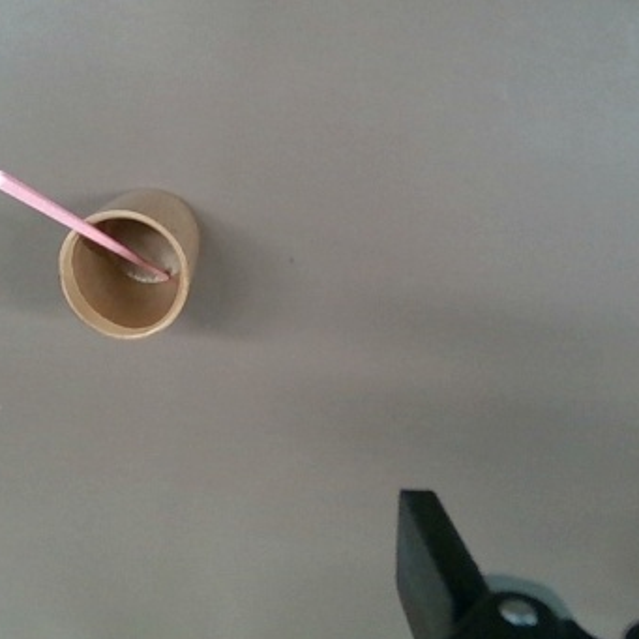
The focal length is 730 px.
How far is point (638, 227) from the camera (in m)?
0.567
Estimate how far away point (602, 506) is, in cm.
61.3
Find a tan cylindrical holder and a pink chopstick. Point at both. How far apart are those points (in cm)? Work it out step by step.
Tan cylindrical holder: at (111, 295), depth ≈ 50.5 cm
Pink chopstick: at (2, 180), depth ≈ 35.9 cm
Offset across the image ≈ 7.3 cm
Depth offset = 50.5 - 35.9 = 14.6 cm
Total distance = sqrt(offset across the image^2 + depth offset^2) = sqrt(7.3^2 + 14.6^2) = 16.3 cm
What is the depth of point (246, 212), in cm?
56.7
